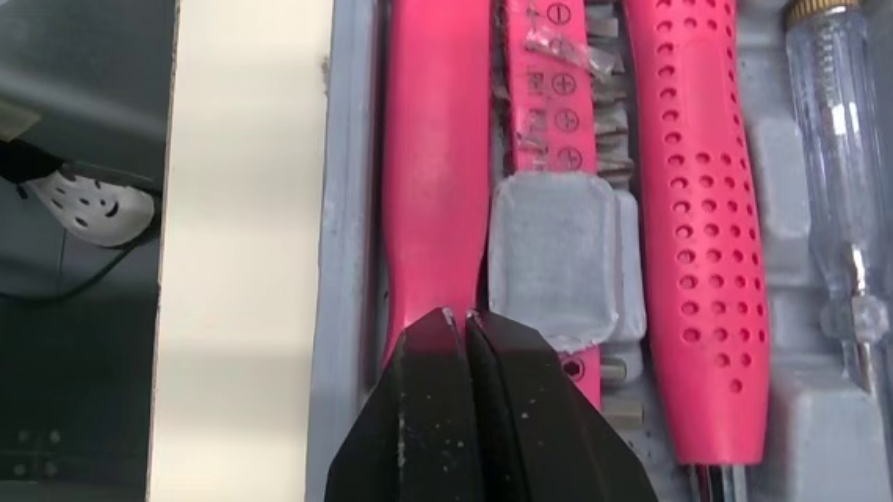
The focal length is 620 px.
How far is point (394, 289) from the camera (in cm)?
11.6
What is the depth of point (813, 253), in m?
0.12
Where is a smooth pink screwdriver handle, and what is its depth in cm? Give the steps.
Location: (704, 267)
Opposite edges: (643, 209), (753, 200)
Size in pixels = √((753 - 643)² + (209 - 200)²) = 110 px
True size ≈ 2.0 cm
Depth = focal length × true size / size in pixels = 620 × 2.0 / 110 = 11.3 cm
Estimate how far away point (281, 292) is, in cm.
13.2
